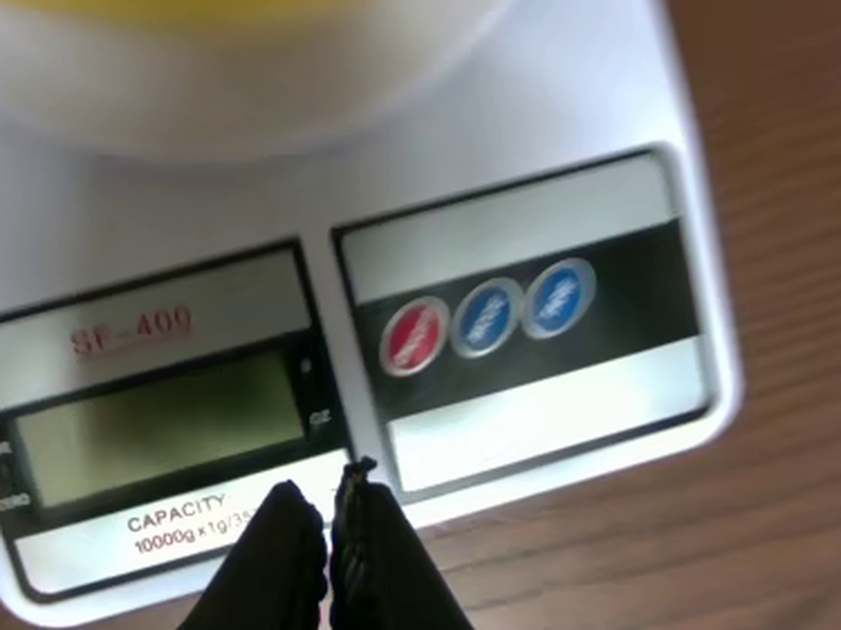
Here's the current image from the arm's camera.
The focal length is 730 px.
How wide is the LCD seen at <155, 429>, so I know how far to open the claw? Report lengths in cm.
1.7 centimeters.
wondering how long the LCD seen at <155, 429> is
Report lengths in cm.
5.1 centimeters.
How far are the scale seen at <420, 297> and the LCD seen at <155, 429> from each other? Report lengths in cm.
5.5 centimeters.
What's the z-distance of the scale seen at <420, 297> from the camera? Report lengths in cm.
13.8 centimeters.
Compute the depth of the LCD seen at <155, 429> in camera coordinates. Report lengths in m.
0.136 meters.
